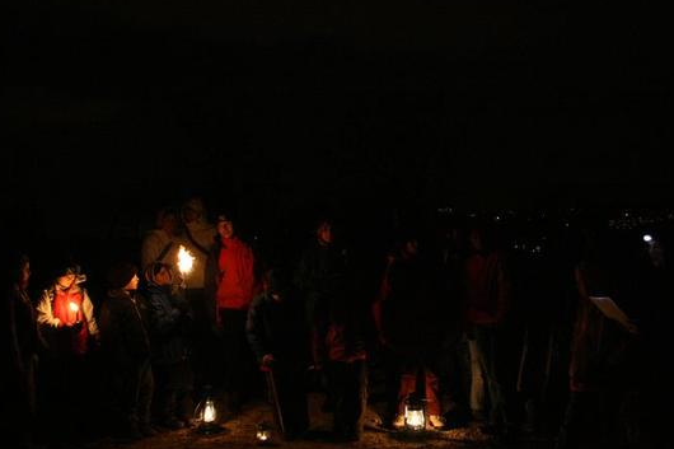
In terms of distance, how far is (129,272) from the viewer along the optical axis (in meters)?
9.52

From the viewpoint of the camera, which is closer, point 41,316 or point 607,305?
point 607,305

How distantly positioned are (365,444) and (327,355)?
1.08m

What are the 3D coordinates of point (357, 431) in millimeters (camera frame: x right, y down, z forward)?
(229, 2261, 9156)

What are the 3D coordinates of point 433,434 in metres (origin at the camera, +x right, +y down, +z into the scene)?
(1.06, 2.32, 9.26)

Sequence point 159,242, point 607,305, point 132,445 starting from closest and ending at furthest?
point 607,305
point 132,445
point 159,242

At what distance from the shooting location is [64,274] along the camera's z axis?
9443 mm

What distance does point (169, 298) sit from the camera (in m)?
9.91

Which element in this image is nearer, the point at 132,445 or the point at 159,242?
the point at 132,445

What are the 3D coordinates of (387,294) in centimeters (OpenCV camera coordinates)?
(57, 80, 958)

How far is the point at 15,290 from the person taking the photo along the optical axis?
8326mm

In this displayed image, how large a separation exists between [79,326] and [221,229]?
2.12 meters

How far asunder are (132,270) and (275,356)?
1890mm

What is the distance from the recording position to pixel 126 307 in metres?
9.42

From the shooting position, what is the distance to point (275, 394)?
934cm

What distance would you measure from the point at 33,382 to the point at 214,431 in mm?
2065

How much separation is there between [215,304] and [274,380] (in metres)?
1.87

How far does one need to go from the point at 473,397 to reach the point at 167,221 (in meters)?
4.44

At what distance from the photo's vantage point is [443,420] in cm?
953

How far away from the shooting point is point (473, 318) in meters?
9.50

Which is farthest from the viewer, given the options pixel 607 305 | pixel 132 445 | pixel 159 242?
pixel 159 242

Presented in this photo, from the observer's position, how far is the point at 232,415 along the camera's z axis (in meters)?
10.3
